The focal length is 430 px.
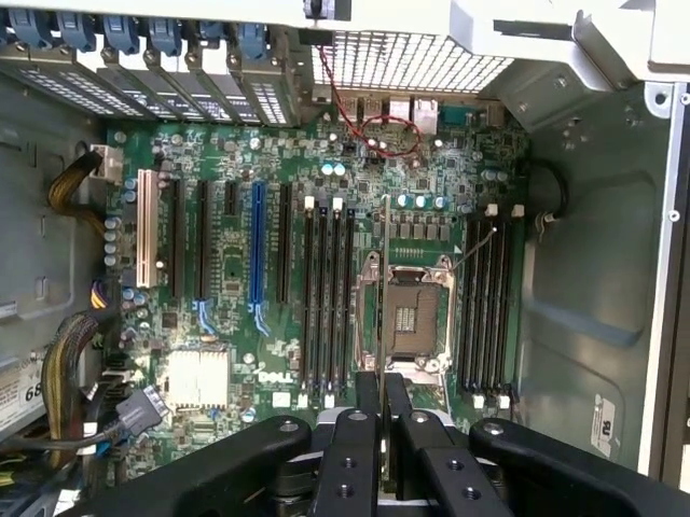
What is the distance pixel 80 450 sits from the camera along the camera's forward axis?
0.894 ft

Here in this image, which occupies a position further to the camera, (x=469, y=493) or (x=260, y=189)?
(x=260, y=189)

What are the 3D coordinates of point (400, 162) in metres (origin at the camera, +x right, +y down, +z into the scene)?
(0.043, -0.078, 0.325)

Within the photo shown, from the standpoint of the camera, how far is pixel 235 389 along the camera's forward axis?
331mm

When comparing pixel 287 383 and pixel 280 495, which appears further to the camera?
pixel 287 383

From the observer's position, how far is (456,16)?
0.576ft

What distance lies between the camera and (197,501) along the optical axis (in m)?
0.078

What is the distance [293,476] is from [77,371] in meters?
0.217

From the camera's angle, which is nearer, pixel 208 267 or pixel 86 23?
pixel 86 23

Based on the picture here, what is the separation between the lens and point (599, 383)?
0.241 meters

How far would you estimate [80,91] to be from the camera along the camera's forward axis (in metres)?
0.252

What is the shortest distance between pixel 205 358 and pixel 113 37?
0.725ft

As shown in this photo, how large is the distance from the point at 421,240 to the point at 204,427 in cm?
22.4

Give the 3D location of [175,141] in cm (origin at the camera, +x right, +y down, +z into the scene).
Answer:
(-12.7, -9.2, 31.8)

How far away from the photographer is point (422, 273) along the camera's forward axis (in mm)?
332

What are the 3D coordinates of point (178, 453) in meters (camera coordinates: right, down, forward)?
(-0.131, 0.151, 0.332)

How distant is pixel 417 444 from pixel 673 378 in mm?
171

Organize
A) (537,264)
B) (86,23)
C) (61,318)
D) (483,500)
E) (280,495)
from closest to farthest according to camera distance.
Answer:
(483,500)
(280,495)
(86,23)
(61,318)
(537,264)

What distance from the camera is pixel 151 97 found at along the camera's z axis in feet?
0.865

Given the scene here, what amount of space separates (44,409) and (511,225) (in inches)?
13.99

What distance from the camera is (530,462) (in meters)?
0.091

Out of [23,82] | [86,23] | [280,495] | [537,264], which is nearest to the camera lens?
[280,495]

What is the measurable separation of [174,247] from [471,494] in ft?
0.961
